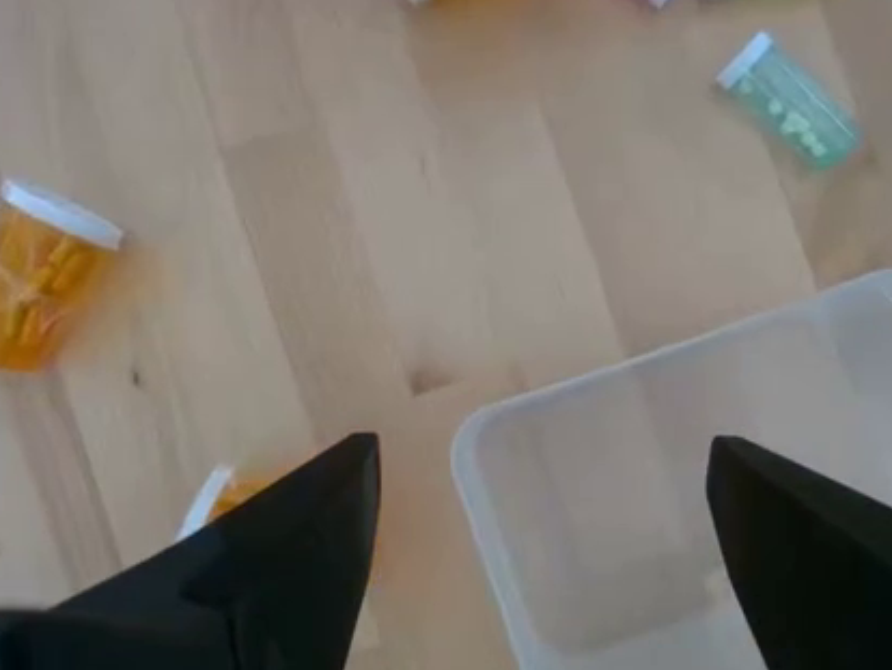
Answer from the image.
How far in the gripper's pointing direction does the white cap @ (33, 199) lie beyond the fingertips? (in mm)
163
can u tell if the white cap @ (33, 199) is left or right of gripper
left
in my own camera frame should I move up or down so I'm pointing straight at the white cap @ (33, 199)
up
